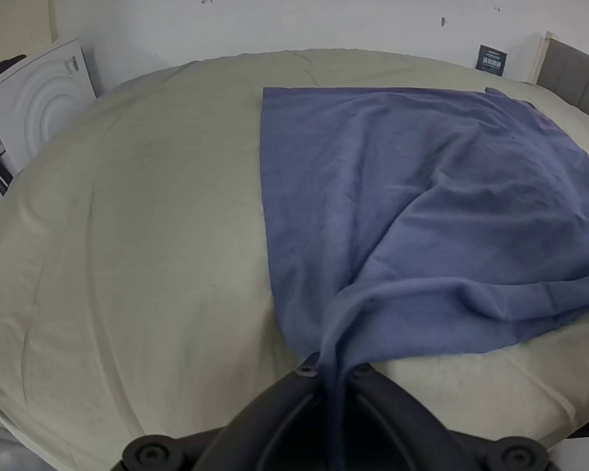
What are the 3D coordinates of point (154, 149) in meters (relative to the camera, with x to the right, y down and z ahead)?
(-0.204, -0.122, 0.320)

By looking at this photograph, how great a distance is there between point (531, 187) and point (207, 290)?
1.186 ft

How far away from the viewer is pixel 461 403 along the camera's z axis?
118 millimetres

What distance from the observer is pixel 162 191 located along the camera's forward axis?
0.838ft

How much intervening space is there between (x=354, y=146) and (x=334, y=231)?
11.8 centimetres

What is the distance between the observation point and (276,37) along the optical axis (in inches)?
32.80

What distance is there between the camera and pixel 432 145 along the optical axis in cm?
25.6

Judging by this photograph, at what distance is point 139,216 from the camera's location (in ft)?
0.775

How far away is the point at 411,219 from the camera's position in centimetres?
19.2

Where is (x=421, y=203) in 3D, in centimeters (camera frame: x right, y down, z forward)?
(11.0, -3.0, 20.1)

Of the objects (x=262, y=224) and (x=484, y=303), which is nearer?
(x=484, y=303)

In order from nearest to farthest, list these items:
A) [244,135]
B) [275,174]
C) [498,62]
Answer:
1. [275,174]
2. [244,135]
3. [498,62]

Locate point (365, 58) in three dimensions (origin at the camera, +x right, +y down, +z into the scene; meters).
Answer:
(0.190, -0.545, 0.628)

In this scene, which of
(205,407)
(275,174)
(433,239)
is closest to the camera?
(205,407)

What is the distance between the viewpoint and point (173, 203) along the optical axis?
0.241 m

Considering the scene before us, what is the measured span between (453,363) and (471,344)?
20mm

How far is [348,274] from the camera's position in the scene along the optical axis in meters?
0.171

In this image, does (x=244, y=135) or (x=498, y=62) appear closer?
(x=244, y=135)

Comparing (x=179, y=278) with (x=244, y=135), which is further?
(x=244, y=135)

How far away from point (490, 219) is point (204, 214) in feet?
0.881

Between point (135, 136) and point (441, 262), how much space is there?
47.4cm

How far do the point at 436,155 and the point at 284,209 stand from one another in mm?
184

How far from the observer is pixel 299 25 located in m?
0.792
